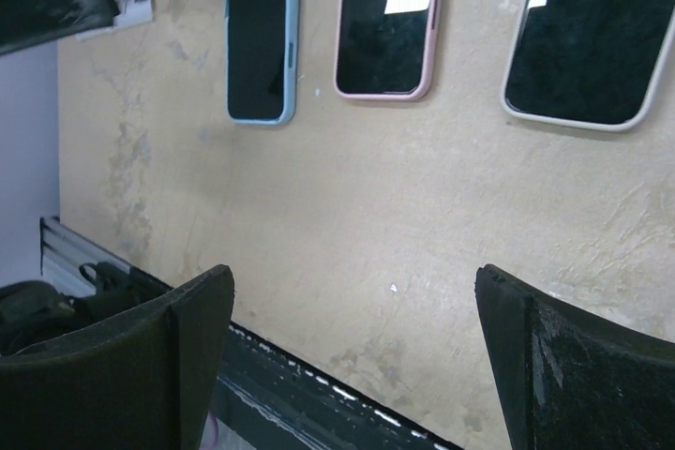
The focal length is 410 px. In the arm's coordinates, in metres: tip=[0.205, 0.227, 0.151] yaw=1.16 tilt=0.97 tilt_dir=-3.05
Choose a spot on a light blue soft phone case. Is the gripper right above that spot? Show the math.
Light blue soft phone case: pixel (289, 82)
Where the gripper would land: (481, 238)
Offset right in the picture ≈ -0.154 m
Offset up in the picture ≈ 0.119 m
Picture right, in the arm's axes = (cos(yaw), sin(yaw)) = (cos(1.16), sin(1.16)) = (0.399, 0.917)
Picture up, in the arm's axes = (-sin(yaw), cos(yaw)) = (-0.917, 0.399)
Move = offset right × picture right + offset up × picture up = -0.154 × (0.399, 0.917) + 0.119 × (-0.917, 0.399) = (-0.171, -0.094) m
Target = tip + move = (0.205, 0.227) + (-0.171, -0.094) = (0.034, 0.133) m
Distance to move = √((-0.171)² + (-0.094)²) = 0.195 m
Lined up (within 0.02 m)? 0.195 ≥ 0.02, so no
